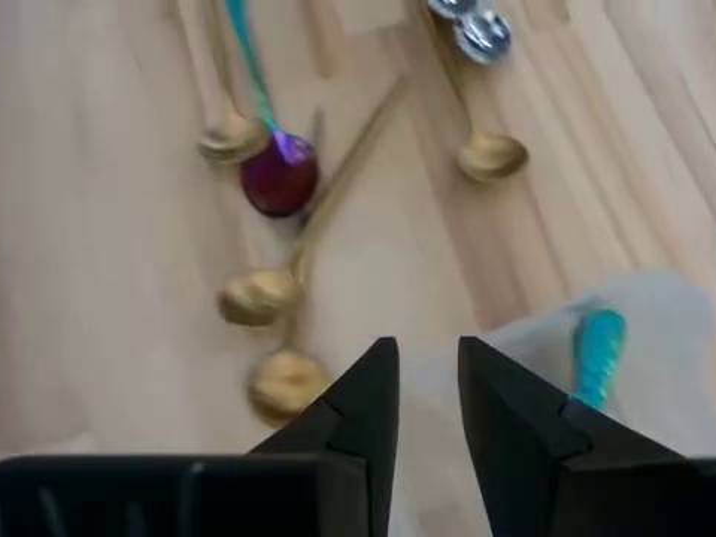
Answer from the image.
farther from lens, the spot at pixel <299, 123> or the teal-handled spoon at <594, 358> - The spot at pixel <299, 123>.
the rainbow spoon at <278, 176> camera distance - 25.3 centimeters.
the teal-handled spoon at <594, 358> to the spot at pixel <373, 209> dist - 13.4 centimeters.
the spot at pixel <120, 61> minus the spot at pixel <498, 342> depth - 5.7 centimeters.
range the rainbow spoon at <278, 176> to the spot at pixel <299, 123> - 4.8 centimeters.
